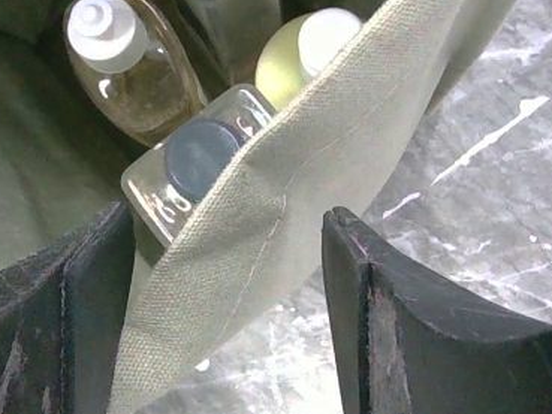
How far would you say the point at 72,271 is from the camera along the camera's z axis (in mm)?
97

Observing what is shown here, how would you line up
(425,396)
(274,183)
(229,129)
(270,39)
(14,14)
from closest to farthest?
1. (425,396)
2. (274,183)
3. (229,129)
4. (270,39)
5. (14,14)

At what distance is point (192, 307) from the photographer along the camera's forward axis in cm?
15.3

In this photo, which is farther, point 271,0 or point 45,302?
point 271,0

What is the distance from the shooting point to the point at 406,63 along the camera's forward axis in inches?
5.80

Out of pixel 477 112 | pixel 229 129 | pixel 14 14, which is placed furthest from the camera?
pixel 477 112

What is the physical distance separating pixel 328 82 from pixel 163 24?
16.6 centimetres

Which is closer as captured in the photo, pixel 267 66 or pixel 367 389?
pixel 367 389

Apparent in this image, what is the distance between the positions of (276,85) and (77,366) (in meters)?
0.229

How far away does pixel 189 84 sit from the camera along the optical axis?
289mm

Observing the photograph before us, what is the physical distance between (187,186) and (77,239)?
12.4cm

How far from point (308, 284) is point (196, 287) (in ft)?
0.866

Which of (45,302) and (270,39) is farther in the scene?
(270,39)

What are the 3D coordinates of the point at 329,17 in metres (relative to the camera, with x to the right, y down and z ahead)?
(0.023, -0.083, 0.250)

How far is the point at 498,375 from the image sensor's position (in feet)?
0.174

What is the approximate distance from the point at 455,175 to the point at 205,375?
0.218 meters

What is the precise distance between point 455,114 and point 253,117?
21.1 cm

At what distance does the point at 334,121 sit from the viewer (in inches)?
5.77

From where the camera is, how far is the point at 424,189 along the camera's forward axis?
1.348ft

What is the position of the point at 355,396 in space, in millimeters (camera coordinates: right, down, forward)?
(14, 33, 108)

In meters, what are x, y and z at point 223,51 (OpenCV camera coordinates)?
(-0.029, -0.086, 0.316)

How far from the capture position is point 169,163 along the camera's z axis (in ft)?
0.777

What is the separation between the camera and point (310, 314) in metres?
0.408
